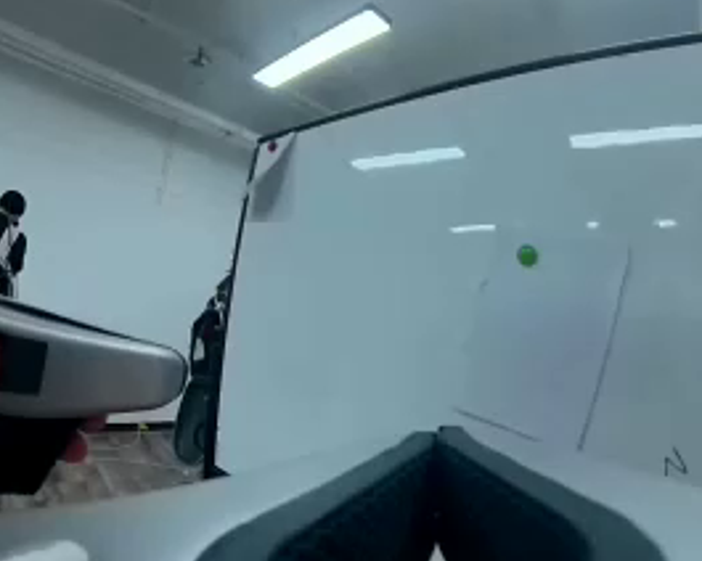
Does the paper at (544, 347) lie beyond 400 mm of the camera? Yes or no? yes
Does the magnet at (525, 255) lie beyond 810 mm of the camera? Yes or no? no
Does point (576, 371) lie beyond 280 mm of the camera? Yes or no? yes
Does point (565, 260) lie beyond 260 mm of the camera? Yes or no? yes
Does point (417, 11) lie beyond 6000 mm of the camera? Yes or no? no
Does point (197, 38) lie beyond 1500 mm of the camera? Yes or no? yes
